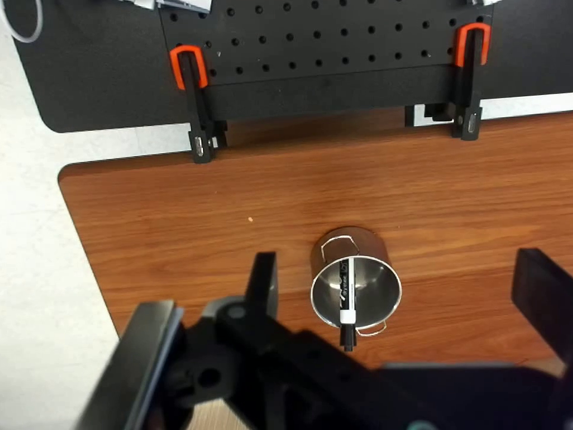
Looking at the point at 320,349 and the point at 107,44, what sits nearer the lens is the point at 320,349.
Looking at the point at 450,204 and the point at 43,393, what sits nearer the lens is the point at 450,204.
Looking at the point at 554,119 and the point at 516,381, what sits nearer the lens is the point at 516,381.
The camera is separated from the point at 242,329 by 4.3 in.
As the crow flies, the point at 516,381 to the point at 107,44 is 17.4 in.
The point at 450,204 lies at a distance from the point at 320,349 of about 17.0 in.
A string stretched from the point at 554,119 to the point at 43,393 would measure 73.9 in.
